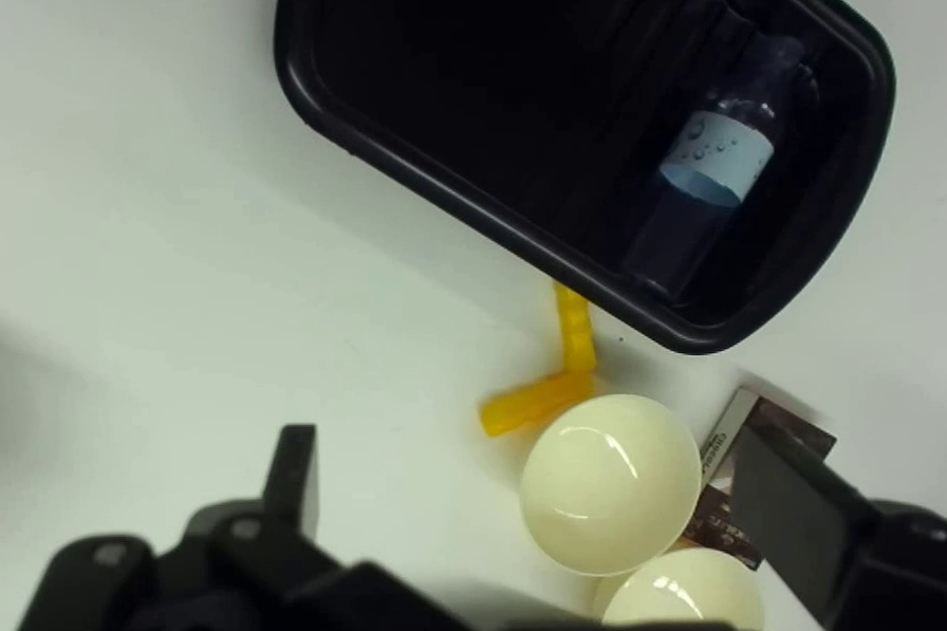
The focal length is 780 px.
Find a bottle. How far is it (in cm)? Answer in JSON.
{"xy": [719, 156], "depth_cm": 30.7}
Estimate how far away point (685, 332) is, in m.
0.33
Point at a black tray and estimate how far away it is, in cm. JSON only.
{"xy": [507, 82], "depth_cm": 32.4}
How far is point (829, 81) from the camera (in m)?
0.33
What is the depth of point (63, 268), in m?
0.31
